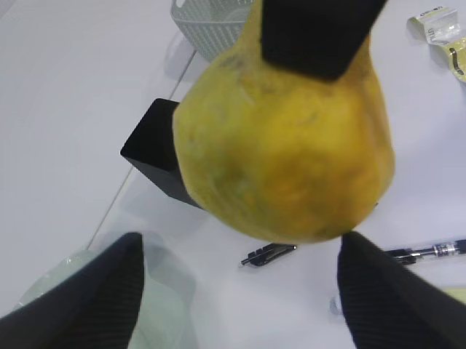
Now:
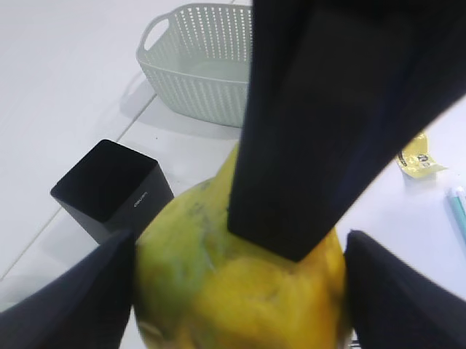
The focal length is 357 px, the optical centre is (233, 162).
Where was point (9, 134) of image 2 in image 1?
[72, 113]
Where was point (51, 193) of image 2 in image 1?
[121, 153]
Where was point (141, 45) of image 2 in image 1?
[174, 4]
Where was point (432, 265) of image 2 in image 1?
out of view
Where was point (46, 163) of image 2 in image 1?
[109, 133]
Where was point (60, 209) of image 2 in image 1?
[131, 169]
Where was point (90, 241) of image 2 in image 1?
[161, 194]
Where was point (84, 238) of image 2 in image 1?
[156, 192]
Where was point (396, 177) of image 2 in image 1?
[455, 87]
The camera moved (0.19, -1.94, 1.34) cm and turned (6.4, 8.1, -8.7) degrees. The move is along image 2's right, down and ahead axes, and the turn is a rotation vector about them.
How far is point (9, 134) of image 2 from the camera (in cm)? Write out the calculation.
Same point in image 1: (72, 113)
Lens distortion: small
Without the rotation = (72, 113) rotated by (-6.4, -8.1, 8.7) degrees = (17, 122)
Parallax in y = 122 - 134 = -12 px
Pixels from centre = 122 - 162 = -40 px
Depth = (focal length * move down - pixels from centre * move ahead) / parallax = (357 * (-1.94) - (-40) * 1.34) / (-12) = (-692.58 - (-53.6)) / (-12) = -638.98 / (-12) = 53.2 cm
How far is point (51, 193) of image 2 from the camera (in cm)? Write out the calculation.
Same point in image 1: (121, 153)
Lens distortion: small
Without the rotation = (121, 153) rotated by (-6.4, -8.1, 8.7) degrees = (62, 172)
Parallax in y = 172 - 193 = -21 px
Pixels from centre = 172 - 162 = 10 px
Depth = (focal length * move down - pixels from centre * move ahead) / parallax = (357 * (-1.94) - 10 * 1.34) / (-21) = (-692.58 - 13.4) / (-21) = -705.98 / (-21) = 33.6 cm
